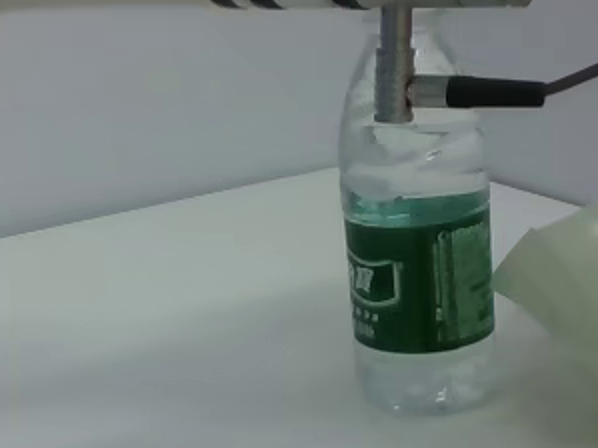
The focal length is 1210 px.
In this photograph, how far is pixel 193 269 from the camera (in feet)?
2.397

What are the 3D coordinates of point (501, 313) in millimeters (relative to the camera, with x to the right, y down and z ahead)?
(101, 45, 611)

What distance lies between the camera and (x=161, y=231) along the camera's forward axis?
818mm

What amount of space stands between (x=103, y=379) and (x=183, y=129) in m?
0.352

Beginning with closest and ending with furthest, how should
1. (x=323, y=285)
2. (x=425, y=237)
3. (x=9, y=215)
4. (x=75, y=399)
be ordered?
(x=425, y=237) < (x=75, y=399) < (x=323, y=285) < (x=9, y=215)

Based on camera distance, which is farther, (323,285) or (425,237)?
(323,285)

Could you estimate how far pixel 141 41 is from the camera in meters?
0.867

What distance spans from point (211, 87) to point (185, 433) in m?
0.434

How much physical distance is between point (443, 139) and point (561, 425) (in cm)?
12.4

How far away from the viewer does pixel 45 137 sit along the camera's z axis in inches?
33.60

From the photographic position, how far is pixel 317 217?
0.813 metres

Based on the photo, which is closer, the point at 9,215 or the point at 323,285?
the point at 323,285

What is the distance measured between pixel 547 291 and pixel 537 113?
31.2 cm

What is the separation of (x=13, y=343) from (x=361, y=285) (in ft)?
0.757

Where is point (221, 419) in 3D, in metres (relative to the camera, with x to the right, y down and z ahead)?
(-0.034, 0.084, 0.518)

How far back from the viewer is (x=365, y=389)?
0.514 meters

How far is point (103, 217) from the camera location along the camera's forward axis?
2.856ft

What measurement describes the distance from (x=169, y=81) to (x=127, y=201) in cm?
9.3

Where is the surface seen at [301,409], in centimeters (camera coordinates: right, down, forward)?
(0.1, 8.0, 52.0)

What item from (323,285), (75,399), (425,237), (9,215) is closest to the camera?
(425,237)

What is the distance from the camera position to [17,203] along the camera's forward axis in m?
0.855

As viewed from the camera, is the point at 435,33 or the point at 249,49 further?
the point at 249,49

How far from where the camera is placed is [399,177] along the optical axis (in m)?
0.468
